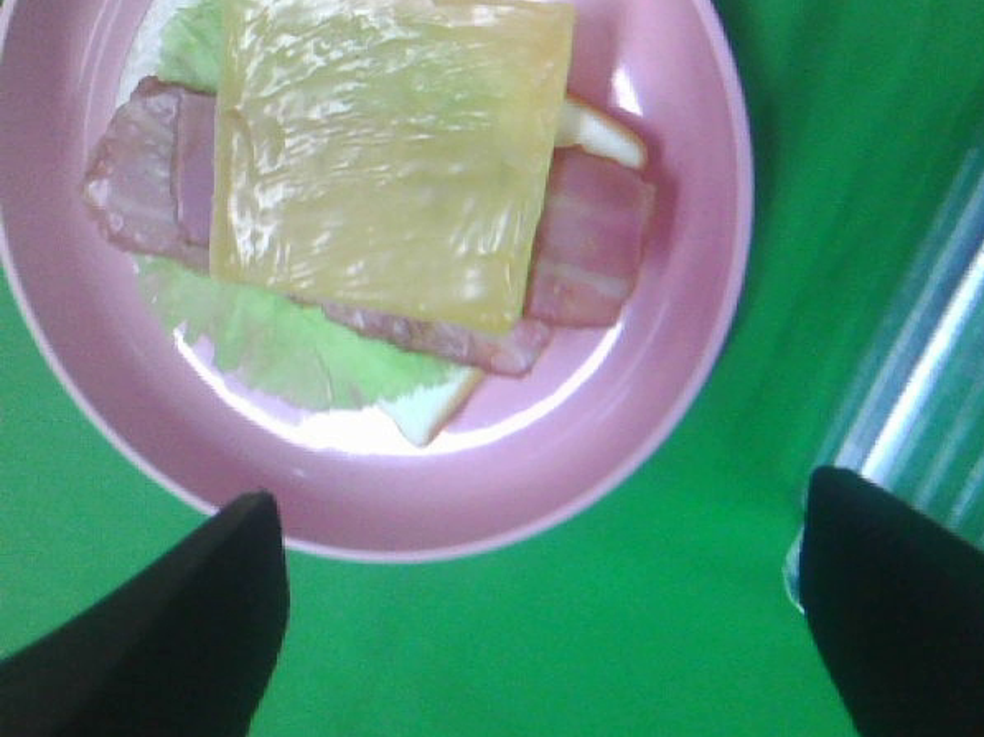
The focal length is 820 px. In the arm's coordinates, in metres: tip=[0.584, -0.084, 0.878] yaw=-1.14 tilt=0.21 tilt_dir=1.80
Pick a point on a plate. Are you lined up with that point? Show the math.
Plate: pixel (544, 442)
Where the gripper would land: (594, 337)
Gap right in the picture ≈ -0.016 m
Gap up in the picture ≈ -0.041 m
Picture right, in the arm's axes = (cos(yaw), sin(yaw)) = (cos(-1.14), sin(-1.14)) = (0.418, -0.909)
Picture up, in the arm's axes = (-sin(yaw), cos(yaw)) = (0.909, 0.418)
Move = gap right * picture right + gap up * picture up = -0.016 * (0.418, -0.909) + (-0.041) * (0.909, 0.418) = (-0.044, -0.003) m
New position = tip + move = (0.584, -0.084) + (-0.044, -0.003) = (0.540, -0.087) m
Length of the move = sqrt((-0.044)^2 + (-0.003)^2) = 0.044 m
Lined up (within 0.02 m)? 0.044 >= 0.02, so no
